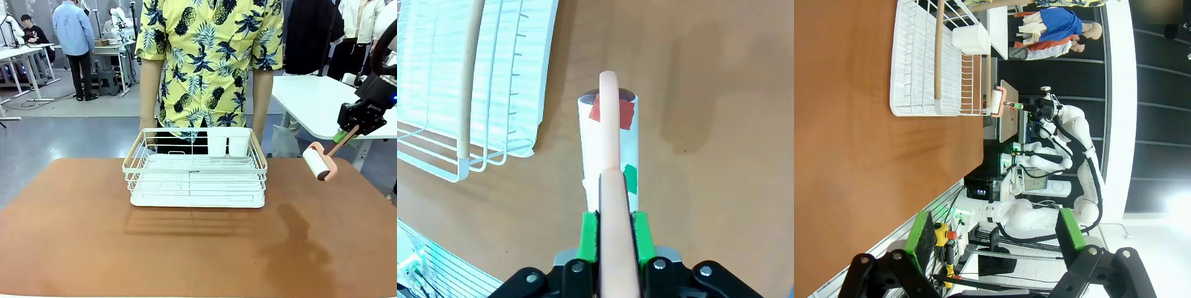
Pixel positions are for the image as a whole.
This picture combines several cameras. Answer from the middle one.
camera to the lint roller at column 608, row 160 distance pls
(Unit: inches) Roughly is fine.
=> Approximately 7 in.
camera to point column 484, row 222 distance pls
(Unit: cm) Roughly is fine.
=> 51 cm from the camera.
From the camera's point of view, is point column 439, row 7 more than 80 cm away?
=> no
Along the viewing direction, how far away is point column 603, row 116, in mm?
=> It's roughly 189 mm from the lens.
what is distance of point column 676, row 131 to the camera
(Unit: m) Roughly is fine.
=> 0.34 m from the camera.
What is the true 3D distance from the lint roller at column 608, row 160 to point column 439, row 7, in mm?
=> The distance is about 518 mm.
